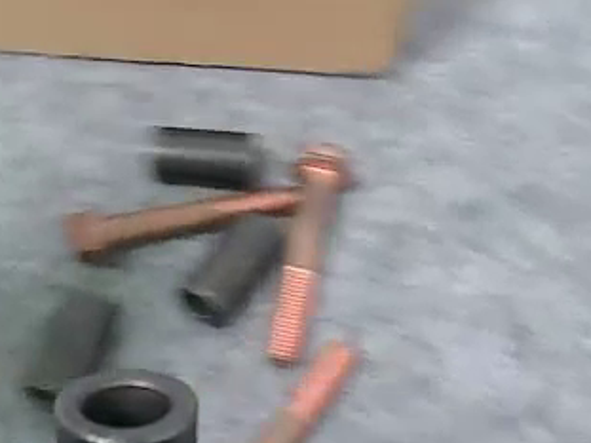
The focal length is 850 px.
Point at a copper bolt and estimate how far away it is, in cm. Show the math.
Position in the image: (92, 232)
Edge pixels: (66, 238), (291, 211)
Size in the image = √((291 - 66)² + (238 - 211)²) = 227 px
Actual size ≈ 7.3 cm
Depth = focal length × actual size / size in the image = 850 × 7.3 / 227 = 27.3 cm
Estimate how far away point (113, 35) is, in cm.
30.4
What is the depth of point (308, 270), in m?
0.262
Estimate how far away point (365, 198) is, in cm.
28.4
